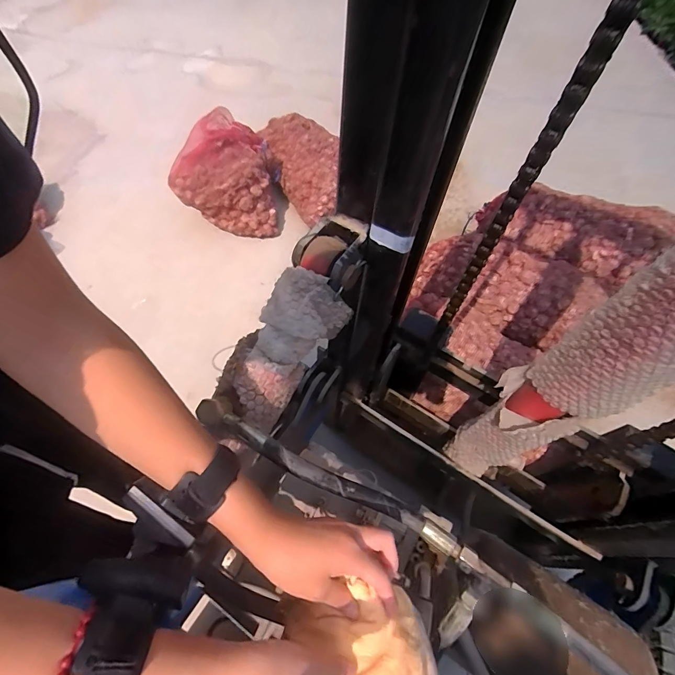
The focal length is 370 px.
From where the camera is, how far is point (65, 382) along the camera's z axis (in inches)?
9.45

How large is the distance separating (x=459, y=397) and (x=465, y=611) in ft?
2.11

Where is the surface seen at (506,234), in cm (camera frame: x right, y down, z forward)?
(63.3, -38.4, 138.1)

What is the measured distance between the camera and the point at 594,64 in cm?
27.7

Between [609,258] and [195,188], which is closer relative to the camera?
[609,258]

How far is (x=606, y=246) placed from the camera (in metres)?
1.23

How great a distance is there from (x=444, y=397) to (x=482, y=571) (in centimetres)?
64.4

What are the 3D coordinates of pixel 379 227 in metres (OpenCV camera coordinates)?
(0.046, -0.121, 0.408)

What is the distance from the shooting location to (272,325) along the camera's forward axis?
0.42 m

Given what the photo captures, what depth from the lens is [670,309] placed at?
30.6cm

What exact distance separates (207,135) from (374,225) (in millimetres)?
1430

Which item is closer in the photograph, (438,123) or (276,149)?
(438,123)

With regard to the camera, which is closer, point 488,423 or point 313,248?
point 313,248

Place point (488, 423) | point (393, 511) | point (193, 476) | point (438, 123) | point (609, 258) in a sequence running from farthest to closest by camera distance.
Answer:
point (609, 258)
point (488, 423)
point (393, 511)
point (438, 123)
point (193, 476)

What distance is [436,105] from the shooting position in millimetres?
299

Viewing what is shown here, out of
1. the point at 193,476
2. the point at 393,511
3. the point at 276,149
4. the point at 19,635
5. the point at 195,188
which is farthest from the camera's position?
the point at 276,149

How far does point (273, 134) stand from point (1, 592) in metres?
1.97

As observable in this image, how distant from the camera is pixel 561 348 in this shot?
0.43 meters

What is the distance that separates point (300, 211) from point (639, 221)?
4.065ft

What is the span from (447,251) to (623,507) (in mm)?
909

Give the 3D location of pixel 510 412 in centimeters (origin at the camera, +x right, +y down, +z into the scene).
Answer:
(25.1, 10.8, 53.6)

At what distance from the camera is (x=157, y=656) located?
0.714 ft

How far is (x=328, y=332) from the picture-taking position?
0.46 metres
